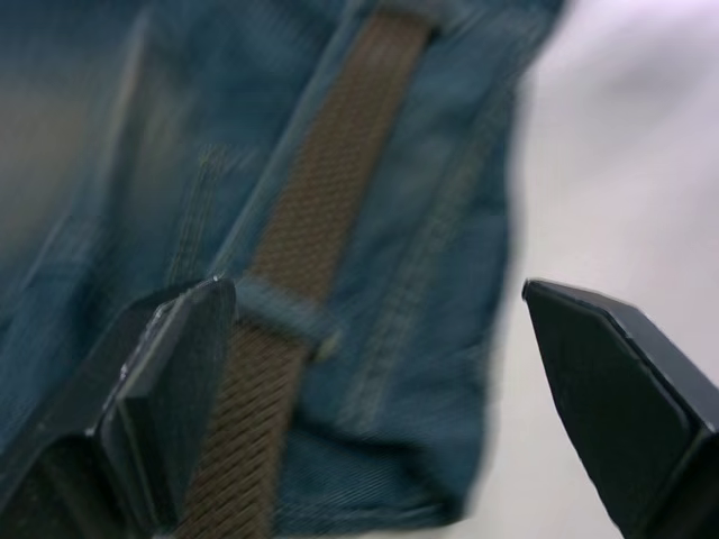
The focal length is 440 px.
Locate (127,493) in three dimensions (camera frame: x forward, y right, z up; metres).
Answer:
(0.060, -0.032, -0.031)

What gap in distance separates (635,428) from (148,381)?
0.237ft

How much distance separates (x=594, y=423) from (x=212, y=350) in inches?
2.80

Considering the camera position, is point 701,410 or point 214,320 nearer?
point 701,410

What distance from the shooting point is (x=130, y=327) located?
2.66 inches

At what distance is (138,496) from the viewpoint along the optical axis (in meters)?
0.063

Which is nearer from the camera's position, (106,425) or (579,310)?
(106,425)

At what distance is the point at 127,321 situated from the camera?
0.069 metres

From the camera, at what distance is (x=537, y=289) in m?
0.098

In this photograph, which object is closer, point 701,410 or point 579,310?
point 701,410

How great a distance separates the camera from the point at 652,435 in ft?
0.209

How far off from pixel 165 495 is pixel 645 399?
2.90 inches

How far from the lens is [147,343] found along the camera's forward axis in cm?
6.5

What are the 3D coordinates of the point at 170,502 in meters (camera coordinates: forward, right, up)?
(0.068, -0.029, -0.036)

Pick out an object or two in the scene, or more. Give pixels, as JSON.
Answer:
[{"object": "belt", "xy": [327, 180]}]

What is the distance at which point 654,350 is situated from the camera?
66mm

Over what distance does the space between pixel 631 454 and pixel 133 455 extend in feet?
0.244

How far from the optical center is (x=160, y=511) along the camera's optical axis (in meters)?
0.068
